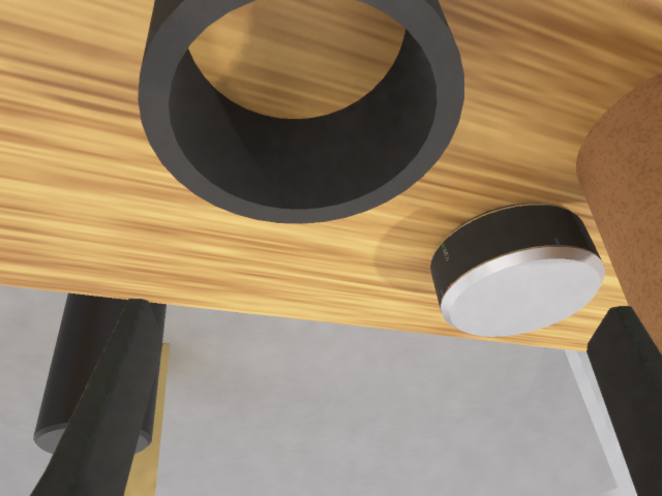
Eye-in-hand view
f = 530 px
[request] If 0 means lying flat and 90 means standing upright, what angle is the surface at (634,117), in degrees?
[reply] 86
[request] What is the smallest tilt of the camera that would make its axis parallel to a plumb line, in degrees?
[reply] 53
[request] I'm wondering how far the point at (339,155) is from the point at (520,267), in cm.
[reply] 11.1
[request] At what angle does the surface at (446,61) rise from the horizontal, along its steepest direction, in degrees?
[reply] 0
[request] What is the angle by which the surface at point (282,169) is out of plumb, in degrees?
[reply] 0
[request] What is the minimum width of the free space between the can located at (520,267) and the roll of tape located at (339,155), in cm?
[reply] 8.8
